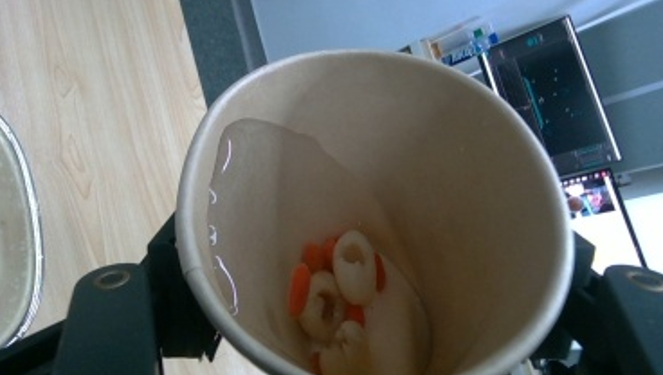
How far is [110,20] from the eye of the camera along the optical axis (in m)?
0.423

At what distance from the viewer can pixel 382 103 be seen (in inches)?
4.36

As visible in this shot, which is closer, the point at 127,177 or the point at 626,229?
the point at 127,177

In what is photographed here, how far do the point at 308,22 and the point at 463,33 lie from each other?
1.985 feet

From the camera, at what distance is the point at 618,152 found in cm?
151.5

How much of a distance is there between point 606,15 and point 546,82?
50.3 cm

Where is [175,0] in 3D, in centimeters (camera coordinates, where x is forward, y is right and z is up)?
(52.2, -21.5, 25.7)

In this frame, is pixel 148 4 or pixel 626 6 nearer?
pixel 148 4

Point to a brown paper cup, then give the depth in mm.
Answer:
(368, 222), 143 mm

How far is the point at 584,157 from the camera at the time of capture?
1555 millimetres

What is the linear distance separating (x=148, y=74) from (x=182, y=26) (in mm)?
116

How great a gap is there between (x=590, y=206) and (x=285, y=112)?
5.777 feet

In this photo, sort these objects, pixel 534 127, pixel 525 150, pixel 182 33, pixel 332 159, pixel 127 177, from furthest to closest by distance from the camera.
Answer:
1. pixel 534 127
2. pixel 182 33
3. pixel 127 177
4. pixel 332 159
5. pixel 525 150

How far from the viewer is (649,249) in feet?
6.024

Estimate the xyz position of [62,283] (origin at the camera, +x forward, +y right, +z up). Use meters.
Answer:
(0.315, -0.222, -0.080)

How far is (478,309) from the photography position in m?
0.096

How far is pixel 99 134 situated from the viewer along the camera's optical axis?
14.90 inches

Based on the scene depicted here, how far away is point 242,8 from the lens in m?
1.703
